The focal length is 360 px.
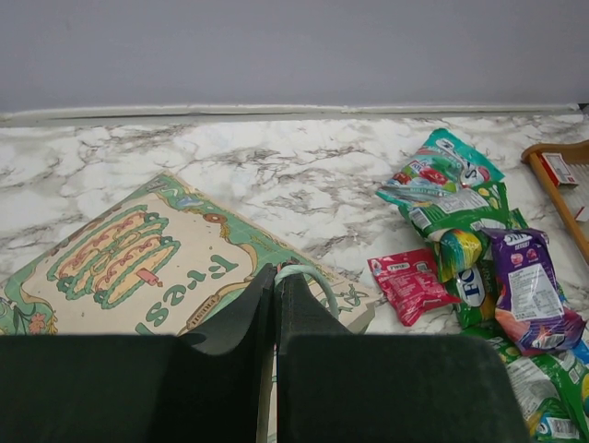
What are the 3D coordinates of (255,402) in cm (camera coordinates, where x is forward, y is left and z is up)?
(6.5, 0.7, -3.3)

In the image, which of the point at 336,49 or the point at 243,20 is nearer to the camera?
the point at 243,20

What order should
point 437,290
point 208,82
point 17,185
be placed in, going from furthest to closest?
point 208,82 > point 17,185 > point 437,290

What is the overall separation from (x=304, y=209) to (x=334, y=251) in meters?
0.07

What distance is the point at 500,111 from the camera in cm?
70.5

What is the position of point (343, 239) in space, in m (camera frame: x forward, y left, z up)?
(0.492, -0.067, -0.025)

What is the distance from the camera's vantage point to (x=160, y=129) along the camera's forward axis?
0.56m

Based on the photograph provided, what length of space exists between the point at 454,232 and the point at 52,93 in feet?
1.95

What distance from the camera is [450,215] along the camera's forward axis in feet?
1.45

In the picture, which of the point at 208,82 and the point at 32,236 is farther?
the point at 208,82

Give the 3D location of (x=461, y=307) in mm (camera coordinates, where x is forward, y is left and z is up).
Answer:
(436, -204, -105)

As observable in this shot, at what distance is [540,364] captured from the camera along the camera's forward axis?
1.215 ft

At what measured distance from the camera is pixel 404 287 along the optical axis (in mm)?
441

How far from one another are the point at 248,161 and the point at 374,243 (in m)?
0.22

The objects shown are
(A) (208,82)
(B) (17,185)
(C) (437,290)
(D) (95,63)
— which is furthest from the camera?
(A) (208,82)

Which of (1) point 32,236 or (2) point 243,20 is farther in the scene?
(2) point 243,20

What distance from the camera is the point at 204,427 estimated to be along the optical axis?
0.04 m

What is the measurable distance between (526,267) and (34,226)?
0.58m

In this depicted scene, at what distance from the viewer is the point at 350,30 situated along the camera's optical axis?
0.54 m

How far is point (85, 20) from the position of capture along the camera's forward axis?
18.17 inches

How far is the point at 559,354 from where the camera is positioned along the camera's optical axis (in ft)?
1.24

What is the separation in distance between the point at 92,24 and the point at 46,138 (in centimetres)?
17.4

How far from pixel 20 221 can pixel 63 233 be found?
56 millimetres
